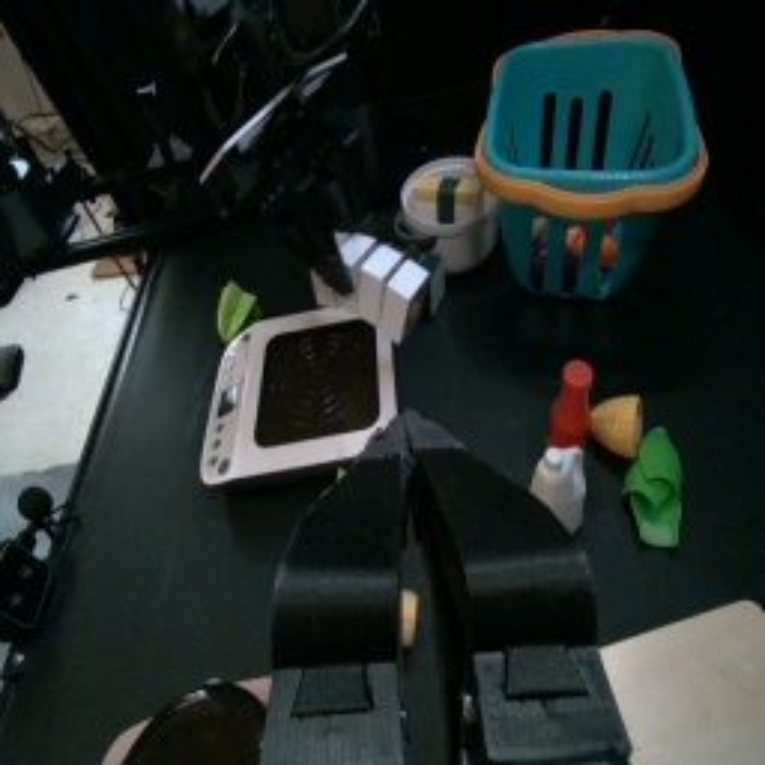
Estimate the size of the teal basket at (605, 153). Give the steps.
True span ≈ 17.4 cm
Endpoints: (485, 190), (699, 137)
Span in pixels = √((699 - 485)² + (190 - 137)²) = 220 px
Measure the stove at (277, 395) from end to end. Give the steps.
True span ≈ 16.6 cm
Endpoints: (209, 403), (394, 384)
Span in pixels = √((394 - 209)² + (403 - 384)²) = 186 px
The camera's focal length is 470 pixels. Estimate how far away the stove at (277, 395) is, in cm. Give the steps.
Distance from the camera = focal length · true span / span in pixels = 470 · 16.6 / 186 = 41.9 cm
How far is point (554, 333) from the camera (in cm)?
45.3
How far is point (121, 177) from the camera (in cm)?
66.2
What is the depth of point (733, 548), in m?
0.311
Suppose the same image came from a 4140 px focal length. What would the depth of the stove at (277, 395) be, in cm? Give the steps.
Distance from the camera = focal length · true span / span in pixels = 4140 · 16.6 / 186 = 369.5 cm
